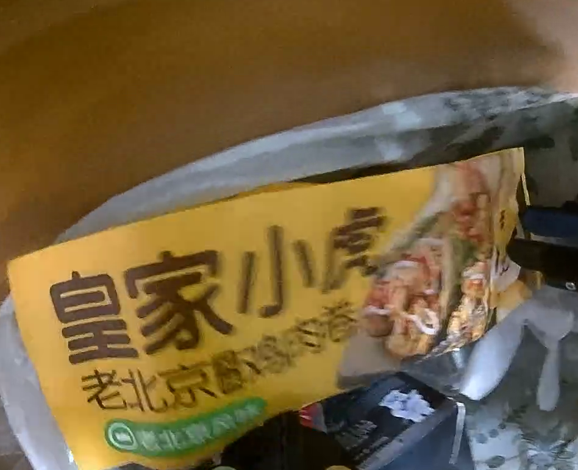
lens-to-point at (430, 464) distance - 12.4 centimeters
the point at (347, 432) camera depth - 13.3 centimeters
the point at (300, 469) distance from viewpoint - 7.8 centimeters
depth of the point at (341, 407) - 14.4 centimeters
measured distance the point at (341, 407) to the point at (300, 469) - 7.0 centimeters
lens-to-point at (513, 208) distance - 13.6 centimeters
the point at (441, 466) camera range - 12.6 centimeters
